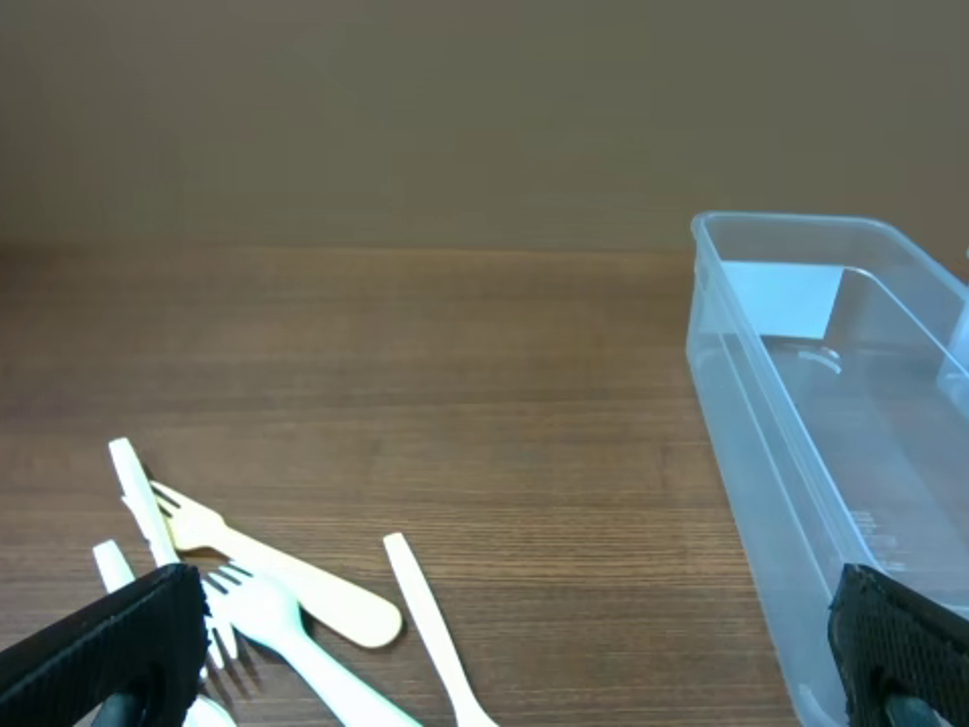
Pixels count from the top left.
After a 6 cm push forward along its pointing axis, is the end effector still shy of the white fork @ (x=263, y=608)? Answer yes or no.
yes
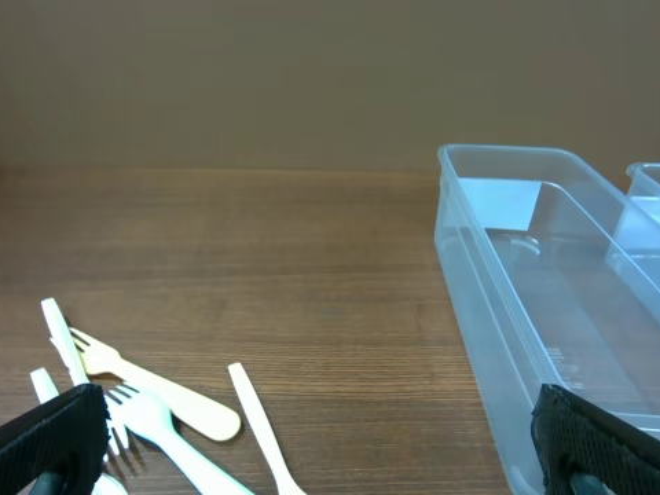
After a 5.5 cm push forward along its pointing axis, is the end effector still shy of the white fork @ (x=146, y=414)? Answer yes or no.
yes
